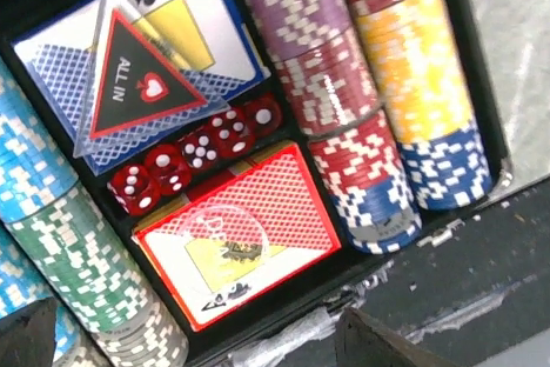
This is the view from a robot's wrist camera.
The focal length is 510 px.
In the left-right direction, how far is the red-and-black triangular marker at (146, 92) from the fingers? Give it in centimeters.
left: 2.4

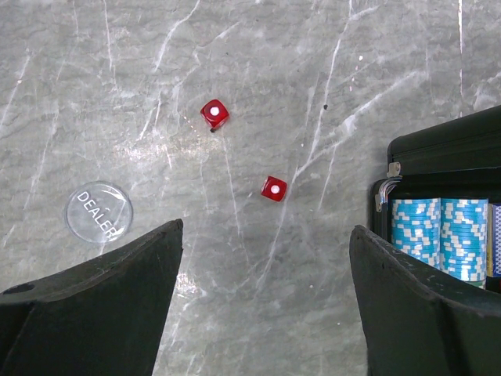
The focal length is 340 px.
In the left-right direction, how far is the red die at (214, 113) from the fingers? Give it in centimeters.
left: 4.6

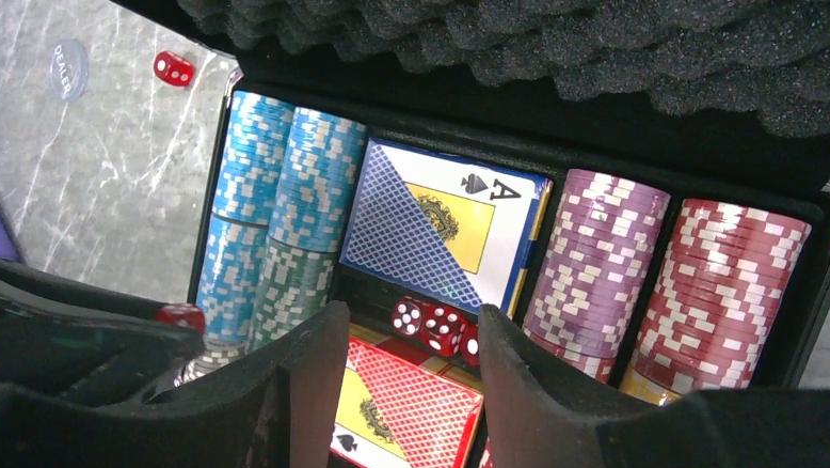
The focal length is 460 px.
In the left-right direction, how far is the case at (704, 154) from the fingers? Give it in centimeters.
right: 10.3

